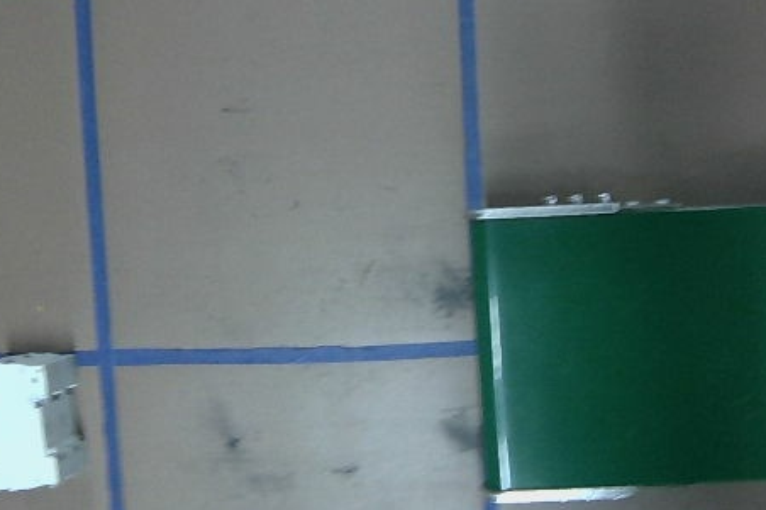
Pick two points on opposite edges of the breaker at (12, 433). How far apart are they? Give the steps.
Real span: about 7.8 cm
Endpoints: (3, 360), (19, 488)
Span in the image = sqrt((19 - 3)^2 + (488 - 360)^2) = 129 px
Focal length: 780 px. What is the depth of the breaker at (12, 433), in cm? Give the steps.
Distance from the camera = focal length * real span / span in the image = 780 * 7.8 / 129 = 47.2 cm
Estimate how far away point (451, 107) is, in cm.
48.7
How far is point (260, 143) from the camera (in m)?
0.491
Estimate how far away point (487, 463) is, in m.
0.427
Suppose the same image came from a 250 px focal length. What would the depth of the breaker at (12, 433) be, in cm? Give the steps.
Distance from the camera = focal length * real span / span in the image = 250 * 7.8 / 129 = 15.1 cm
